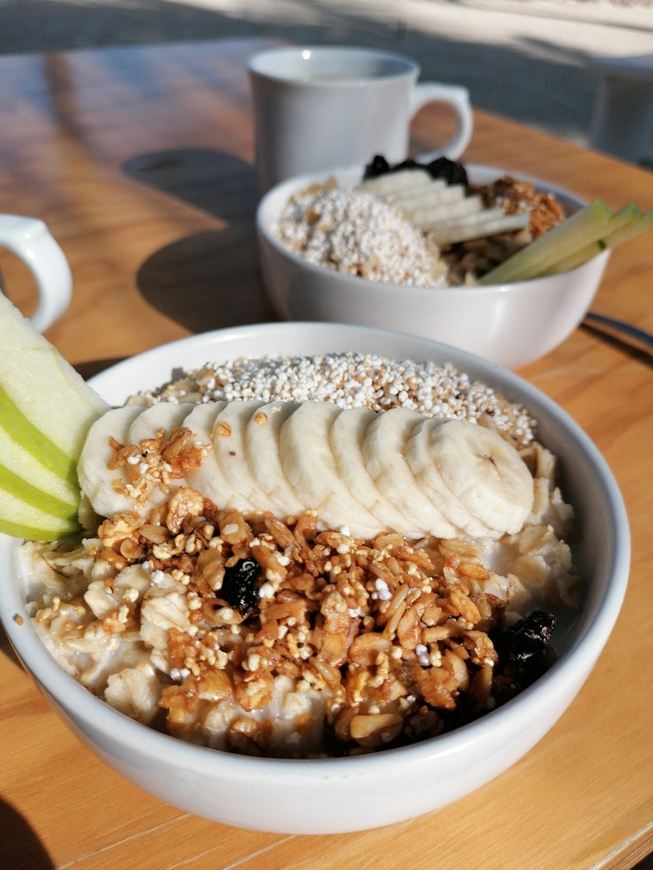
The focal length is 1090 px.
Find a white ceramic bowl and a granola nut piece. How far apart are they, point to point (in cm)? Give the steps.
White ceramic bowl: at (423, 308), depth ≈ 38.6 cm
Granola nut piece: at (375, 728), depth ≈ 27.4 cm
Offset in the image plane ≈ 12.1 cm
Depth offset = 38.6 - 27.4 = 11.2 cm
Distance = √(offset in the image plane² + depth offset²) = √(12.1² + 11.2²) = 16.5 cm
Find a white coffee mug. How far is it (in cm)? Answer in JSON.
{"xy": [341, 109], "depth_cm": 49.9}
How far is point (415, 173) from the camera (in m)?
0.461
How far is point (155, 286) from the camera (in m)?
0.475
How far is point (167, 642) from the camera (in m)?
0.285
